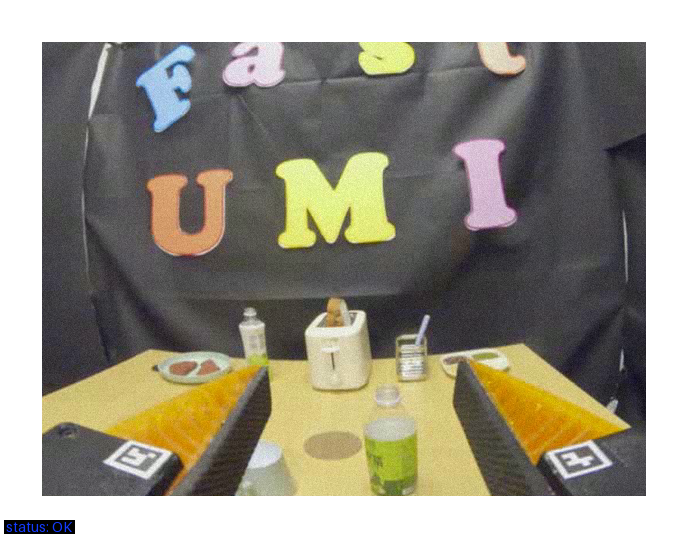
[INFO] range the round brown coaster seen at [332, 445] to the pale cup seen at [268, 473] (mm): 191
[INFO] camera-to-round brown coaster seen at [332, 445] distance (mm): 560
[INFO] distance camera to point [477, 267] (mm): 1033
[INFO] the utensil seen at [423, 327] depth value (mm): 890
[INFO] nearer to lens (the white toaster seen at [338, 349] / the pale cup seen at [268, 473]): pale cup
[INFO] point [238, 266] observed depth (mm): 1097
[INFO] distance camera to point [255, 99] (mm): 1061
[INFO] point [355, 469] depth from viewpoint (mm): 482
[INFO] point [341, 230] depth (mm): 1070
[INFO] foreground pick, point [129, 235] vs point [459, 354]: point [459, 354]
